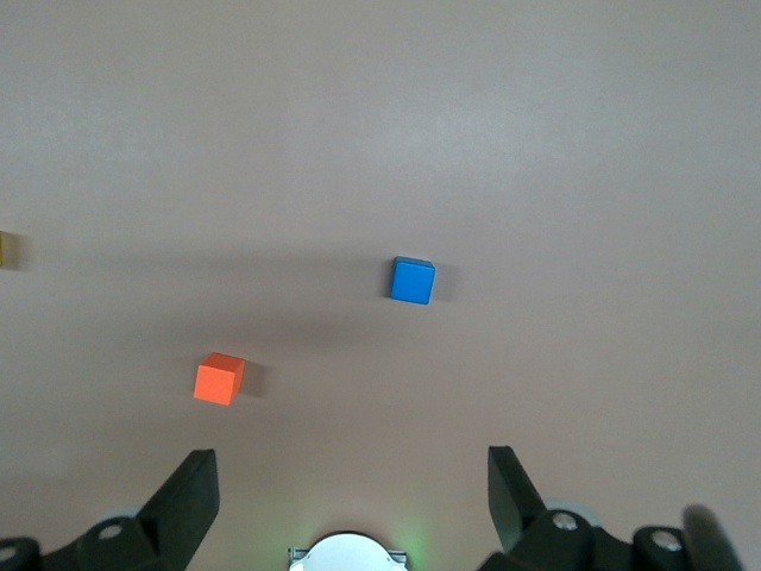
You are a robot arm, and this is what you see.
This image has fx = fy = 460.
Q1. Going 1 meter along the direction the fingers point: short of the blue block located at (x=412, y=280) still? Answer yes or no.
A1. no

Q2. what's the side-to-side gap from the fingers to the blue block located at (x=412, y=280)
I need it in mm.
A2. right: 51 millimeters

